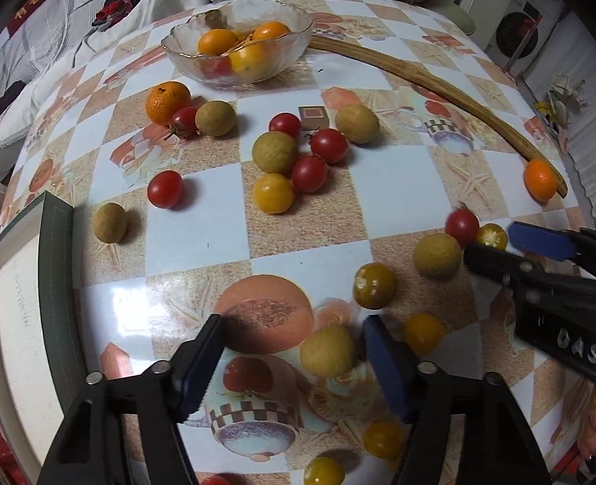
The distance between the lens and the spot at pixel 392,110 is 164 mm.
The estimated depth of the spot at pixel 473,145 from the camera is 159 mm.
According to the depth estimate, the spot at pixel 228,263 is 129 mm from the camera.
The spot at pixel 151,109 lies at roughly 137 mm from the camera.
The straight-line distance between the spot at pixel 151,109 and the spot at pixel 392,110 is 183 mm.
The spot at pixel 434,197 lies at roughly 142 mm from the camera.
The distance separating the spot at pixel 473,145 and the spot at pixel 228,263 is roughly 213 mm.
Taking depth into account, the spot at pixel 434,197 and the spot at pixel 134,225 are 197 mm apart.
